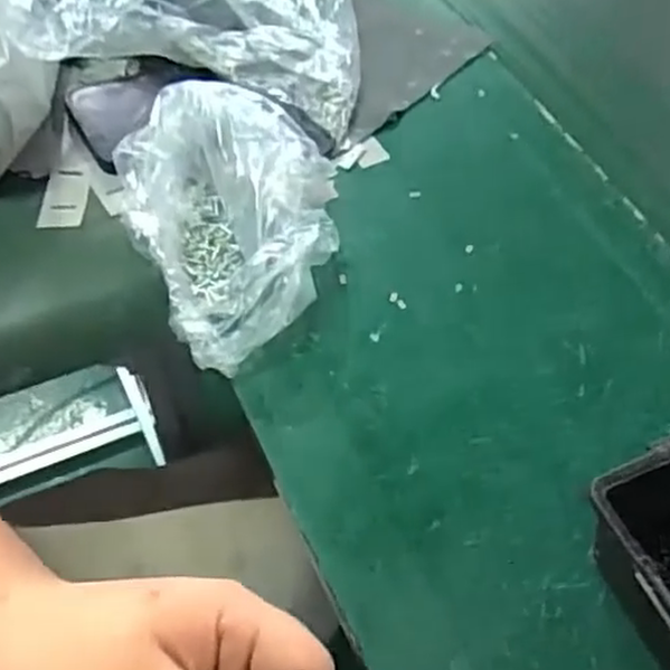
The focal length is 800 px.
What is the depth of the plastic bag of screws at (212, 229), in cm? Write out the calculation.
Endpoints: (225, 83), (227, 377)
Actual size ≈ 16.5 cm
Apparent size = √((227 - 225)² + (377 - 83)²) = 294 px
Depth = focal length × actual size / apparent size = 800 × 16.5 / 294 = 44.9 cm
